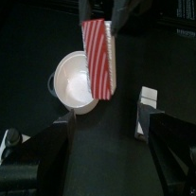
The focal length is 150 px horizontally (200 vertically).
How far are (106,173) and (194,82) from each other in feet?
1.206

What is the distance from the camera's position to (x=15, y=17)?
2.016ft

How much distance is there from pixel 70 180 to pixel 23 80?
0.986 ft

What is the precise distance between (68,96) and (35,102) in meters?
0.114

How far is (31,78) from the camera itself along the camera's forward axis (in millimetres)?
523

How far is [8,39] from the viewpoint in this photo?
22.92 inches

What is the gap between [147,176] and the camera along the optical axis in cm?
41.0

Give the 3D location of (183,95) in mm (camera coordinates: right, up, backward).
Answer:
(281, 7, -474)

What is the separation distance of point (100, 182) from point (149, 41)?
0.403 metres

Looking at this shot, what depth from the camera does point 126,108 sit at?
471mm

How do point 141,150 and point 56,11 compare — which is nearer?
point 141,150

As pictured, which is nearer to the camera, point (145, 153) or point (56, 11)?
point (145, 153)

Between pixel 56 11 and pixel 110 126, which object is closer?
pixel 110 126

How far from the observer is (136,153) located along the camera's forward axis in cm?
42.9

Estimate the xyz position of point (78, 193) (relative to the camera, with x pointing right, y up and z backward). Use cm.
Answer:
(-5.3, -19.4, -40.9)

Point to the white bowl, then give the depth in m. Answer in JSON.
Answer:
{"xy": [76, 83], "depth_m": 0.493}

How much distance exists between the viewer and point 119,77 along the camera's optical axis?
0.505 metres

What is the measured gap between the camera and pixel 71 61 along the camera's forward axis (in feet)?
1.574
